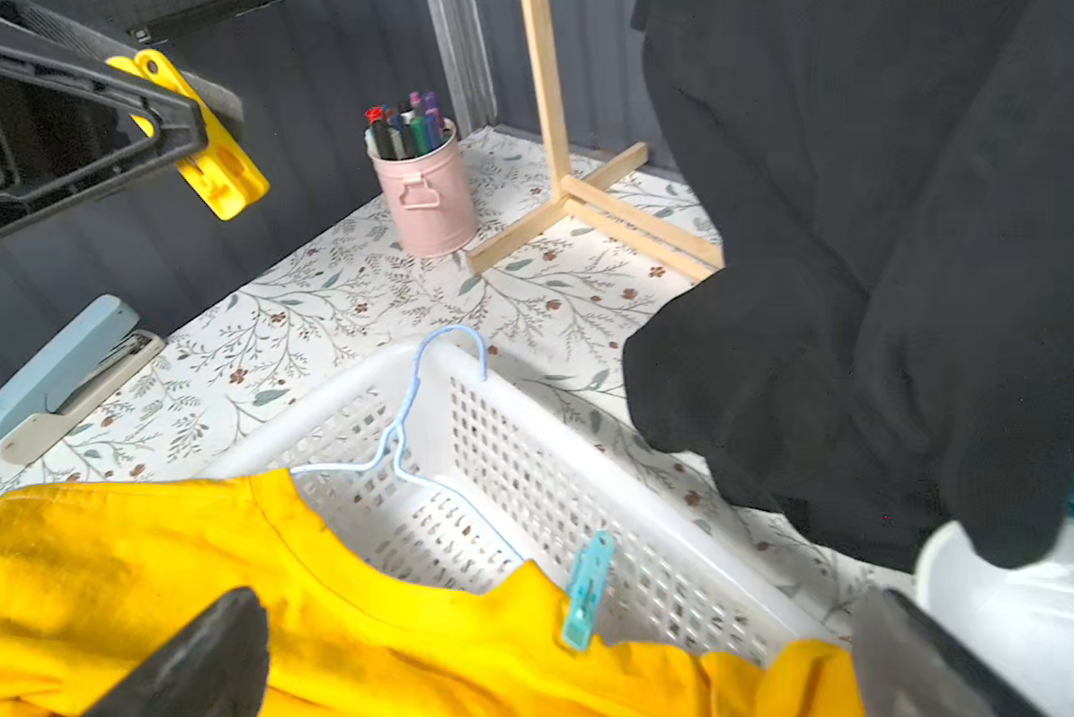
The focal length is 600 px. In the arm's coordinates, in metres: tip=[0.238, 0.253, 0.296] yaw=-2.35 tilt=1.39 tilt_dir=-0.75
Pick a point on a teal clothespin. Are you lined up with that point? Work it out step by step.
Teal clothespin: pixel (588, 588)
Where the gripper would land if lowered straight down: below the image
Error right in the image ≈ -0.018 m
Error up in the image ≈ 0.110 m
Image right, in the arm's axes = (cos(yaw), sin(yaw)) = (cos(-2.35), sin(-2.35)) = (-0.703, -0.711)
Image up, in the arm's axes = (-sin(yaw), cos(yaw)) = (0.711, -0.703)
Move = error right × image right + error up × image up = -0.018 × (-0.703, -0.711) + 0.110 × (0.711, -0.703) = (0.091, -0.065) m
Goal = tip + move = (0.238, 0.253) + (0.091, -0.065) = (0.329, 0.188) m
Distance to move = √(0.091² + (-0.065)²) = 0.112 m
Lined up (within 0.02 m)? 0.112 ≥ 0.02, so no
